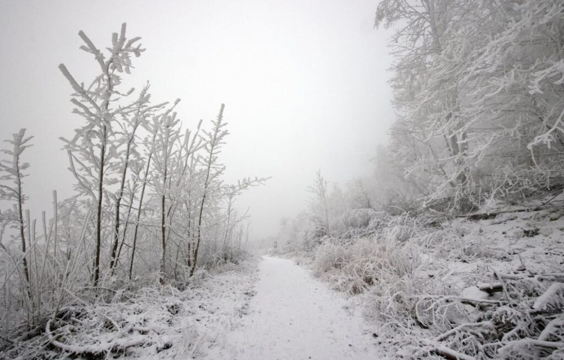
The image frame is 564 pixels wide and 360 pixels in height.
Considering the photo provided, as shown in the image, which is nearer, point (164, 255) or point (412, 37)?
point (164, 255)

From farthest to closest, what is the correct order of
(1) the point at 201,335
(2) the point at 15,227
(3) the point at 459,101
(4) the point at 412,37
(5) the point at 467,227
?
(4) the point at 412,37 > (3) the point at 459,101 > (5) the point at 467,227 > (2) the point at 15,227 > (1) the point at 201,335

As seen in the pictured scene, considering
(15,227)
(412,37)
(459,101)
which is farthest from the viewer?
(412,37)

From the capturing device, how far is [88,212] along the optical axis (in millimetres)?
2223

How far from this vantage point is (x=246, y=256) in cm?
900

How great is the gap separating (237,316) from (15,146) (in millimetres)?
3552

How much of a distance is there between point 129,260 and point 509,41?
744 cm

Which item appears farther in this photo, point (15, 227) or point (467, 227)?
point (467, 227)

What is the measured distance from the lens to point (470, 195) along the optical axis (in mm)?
5453

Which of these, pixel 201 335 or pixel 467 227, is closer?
pixel 201 335

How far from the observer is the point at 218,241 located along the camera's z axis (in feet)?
21.9

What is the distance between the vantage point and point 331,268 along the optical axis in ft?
16.1

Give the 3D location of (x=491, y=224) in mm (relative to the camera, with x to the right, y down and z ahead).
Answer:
(4570, 969, 4707)

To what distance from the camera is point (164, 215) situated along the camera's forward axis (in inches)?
137

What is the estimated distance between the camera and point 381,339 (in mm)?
2191

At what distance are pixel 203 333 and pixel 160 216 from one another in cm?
224

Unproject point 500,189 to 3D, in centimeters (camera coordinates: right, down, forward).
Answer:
(541, 22, 532)

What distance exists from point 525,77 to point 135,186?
698cm

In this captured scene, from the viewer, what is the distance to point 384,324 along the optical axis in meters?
2.25

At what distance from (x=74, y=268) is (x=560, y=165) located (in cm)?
848

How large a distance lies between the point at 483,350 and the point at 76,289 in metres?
3.86

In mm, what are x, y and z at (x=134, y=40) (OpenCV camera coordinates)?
(-1535, -1449, 2234)

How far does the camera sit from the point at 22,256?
1.90 m
